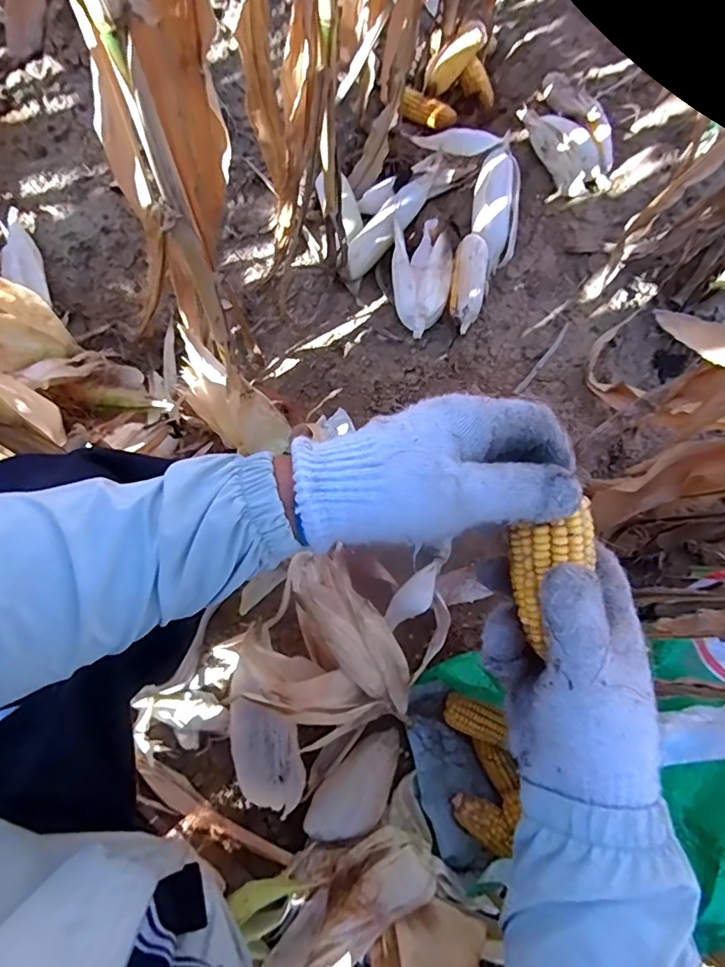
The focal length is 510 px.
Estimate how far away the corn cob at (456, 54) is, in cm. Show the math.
Edges: (484, 27), (427, 88)
True span ≈ 17.4 cm
Span in pixels = √((484 − 427)² + (88 − 27)²) = 83 px
Depth = focal length × true span ÷ span in pixels = 510 × 17.4 ÷ 83 = 106.9 cm
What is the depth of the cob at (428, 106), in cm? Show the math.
Edges: (401, 99), (455, 123)
True span ≈ 12.3 cm
Span in pixels = √((455 − 401)² + (123 − 99)²) = 59 px
Depth = focal length × true span ÷ span in pixels = 510 × 12.3 ÷ 59 = 106.3 cm
